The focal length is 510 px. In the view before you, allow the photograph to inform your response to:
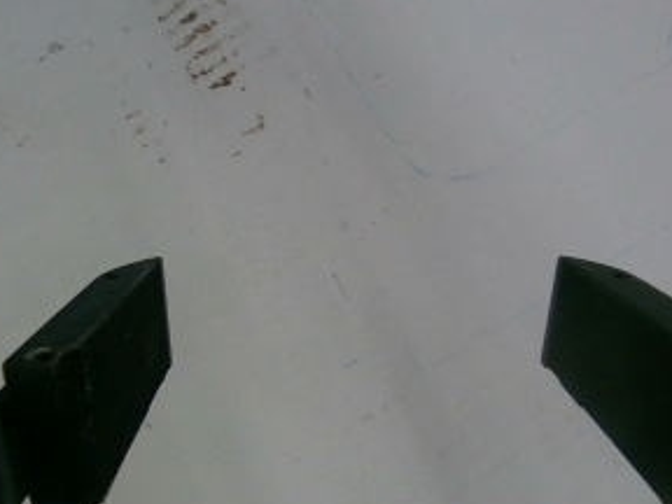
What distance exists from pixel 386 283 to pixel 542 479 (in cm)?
11.9

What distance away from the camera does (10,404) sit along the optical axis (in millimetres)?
66

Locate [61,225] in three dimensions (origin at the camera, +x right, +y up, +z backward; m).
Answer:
(-0.149, 0.015, -0.268)

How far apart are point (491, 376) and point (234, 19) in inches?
9.39

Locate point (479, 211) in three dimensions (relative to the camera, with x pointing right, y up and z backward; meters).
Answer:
(0.074, 0.021, -0.268)

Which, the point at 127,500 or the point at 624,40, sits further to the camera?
the point at 624,40

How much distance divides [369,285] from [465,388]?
0.069 meters

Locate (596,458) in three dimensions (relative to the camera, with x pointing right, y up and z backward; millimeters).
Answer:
(124, -99, -247)

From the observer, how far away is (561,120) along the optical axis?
0.276m

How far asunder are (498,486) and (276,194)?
0.182 metres

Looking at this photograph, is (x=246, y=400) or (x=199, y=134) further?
(x=199, y=134)

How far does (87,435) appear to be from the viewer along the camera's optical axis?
0.068 m

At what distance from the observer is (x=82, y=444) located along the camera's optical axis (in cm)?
6.8

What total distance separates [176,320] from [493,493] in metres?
0.178

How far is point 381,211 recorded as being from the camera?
26.8cm

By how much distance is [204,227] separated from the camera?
267 mm

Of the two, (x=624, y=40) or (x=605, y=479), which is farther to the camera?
(x=624, y=40)

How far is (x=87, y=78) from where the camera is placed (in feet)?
0.926

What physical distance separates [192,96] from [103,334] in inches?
9.18

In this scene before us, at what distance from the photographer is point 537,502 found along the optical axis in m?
0.244

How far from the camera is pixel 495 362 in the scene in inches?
10.03
